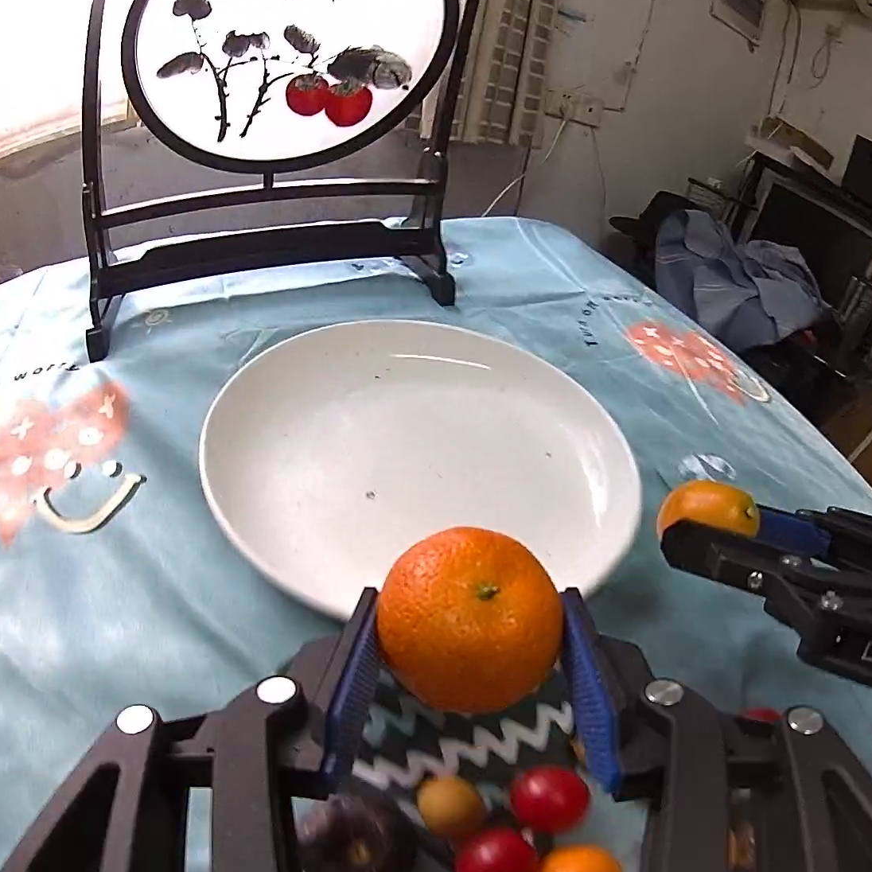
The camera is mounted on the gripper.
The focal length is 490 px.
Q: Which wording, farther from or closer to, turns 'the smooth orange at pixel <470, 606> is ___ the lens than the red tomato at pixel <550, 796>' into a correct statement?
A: Closer to.
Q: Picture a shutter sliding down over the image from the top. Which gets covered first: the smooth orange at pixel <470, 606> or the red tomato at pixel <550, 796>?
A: The smooth orange.
